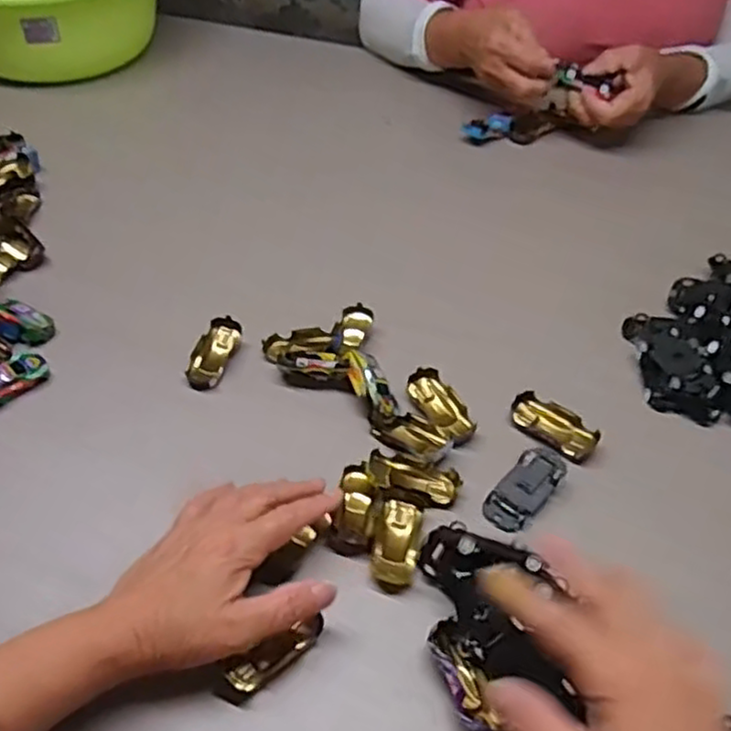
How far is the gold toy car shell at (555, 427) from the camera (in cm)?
52.7
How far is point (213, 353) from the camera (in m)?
0.566
